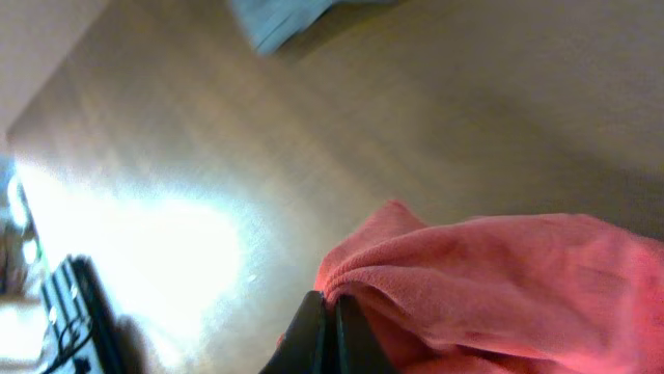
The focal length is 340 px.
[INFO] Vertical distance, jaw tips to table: 193 mm
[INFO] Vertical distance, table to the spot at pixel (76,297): 16 mm
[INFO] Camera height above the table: 286 mm
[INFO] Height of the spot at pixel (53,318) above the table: 15 mm
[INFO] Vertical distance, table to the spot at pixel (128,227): 0 mm
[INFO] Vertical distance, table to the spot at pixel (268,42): 33 mm
